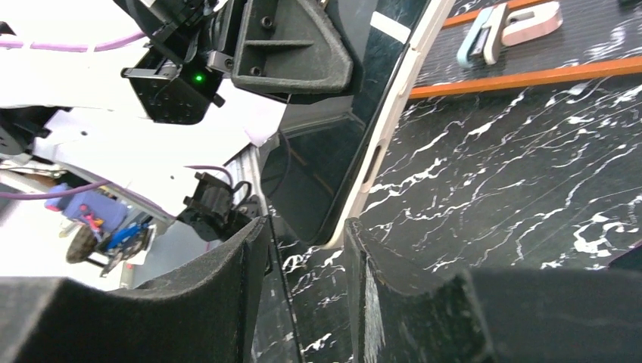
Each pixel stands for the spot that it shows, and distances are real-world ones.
Based on this photo, what's the distance between point <395, 138> and point <233, 45>? -> ~360 mm
I want to know how far point <314, 220> is from the camera. -> It's roughly 160 mm from the lens.
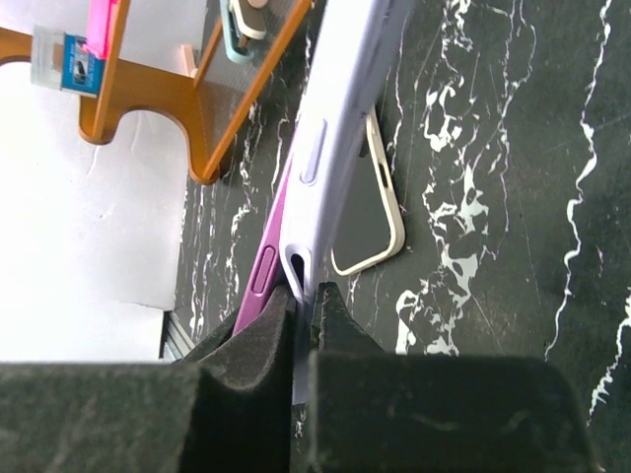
Based on this photo, what's the distance between point <287, 265> and point <541, 149>? -> ~157 mm
I want to know how far point <357, 295> is from the camera. -> It's roughly 328 mm from the lens.
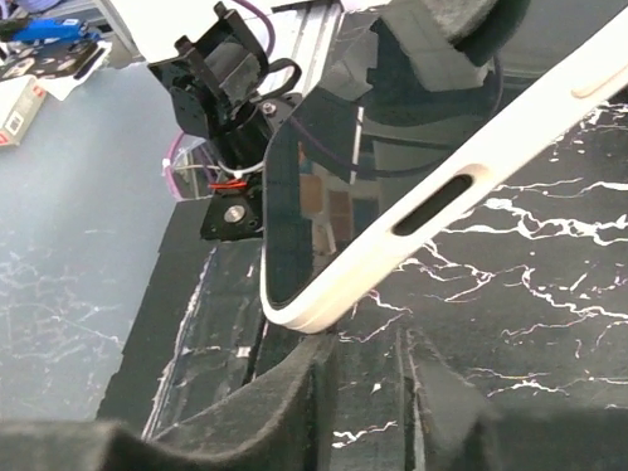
Based on this photo, what's the distance between point <140, 282> and point <254, 297>? -> ~123 mm
I want to know how far point <181, 413> is from the camera. -> It's roughly 415 mm from the lens.
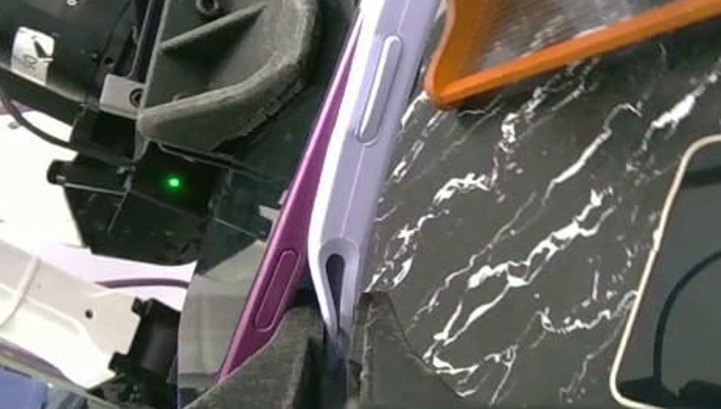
Based on this photo, what's the distance between point <479, 305> and point <8, 13>? -> ~316 mm
I want to know how far point <479, 305> is from the camera. -> It's roughly 444 mm from the lens.
